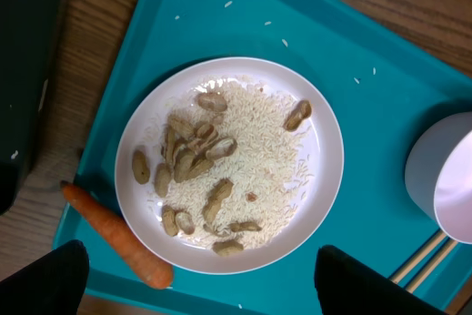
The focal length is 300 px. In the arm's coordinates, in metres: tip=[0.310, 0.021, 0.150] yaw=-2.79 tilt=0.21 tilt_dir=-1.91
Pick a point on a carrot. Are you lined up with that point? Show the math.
Carrot: at (154, 270)
Spot straight below the gripper: (176, 143)
Error right in the image ≈ -0.022 m
Error up in the image ≈ -0.106 m
Image right, in the arm's axes = (cos(yaw), sin(yaw)) = (cos(-2.79), sin(-2.79)) = (-0.939, -0.344)
Image up, in the arm's axes = (-sin(yaw), cos(yaw)) = (0.344, -0.939)
Move = error right * image right + error up * image up = -0.022 * (-0.939, -0.344) + (-0.106) * (0.344, -0.939) = (-0.016, 0.107) m
New position = tip + move = (0.310, 0.021) + (-0.016, 0.107) = (0.294, 0.128) m
Distance to move = sqrt((-0.016)^2 + 0.107^2) = 0.108 m
Lined up (within 0.02 m)? 0.108 >= 0.02, so no
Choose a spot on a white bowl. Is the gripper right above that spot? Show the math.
White bowl: at (196, 259)
Spot straight below the gripper: (176, 143)
Error right in the image ≈ 0.016 m
Error up in the image ≈ -0.108 m
Image right, in the arm's axes = (cos(yaw), sin(yaw)) = (cos(-2.79), sin(-2.79)) = (-0.939, -0.344)
Image up, in the arm's axes = (-sin(yaw), cos(yaw)) = (0.344, -0.939)
Move = error right * image right + error up * image up = 0.016 * (-0.939, -0.344) + (-0.108) * (0.344, -0.939) = (-0.052, 0.096) m
New position = tip + move = (0.310, 0.021) + (-0.052, 0.096) = (0.258, 0.117) m
Distance to move = sqrt((-0.052)^2 + 0.096^2) = 0.109 m
Lined up (within 0.02 m)? 0.109 >= 0.02, so no
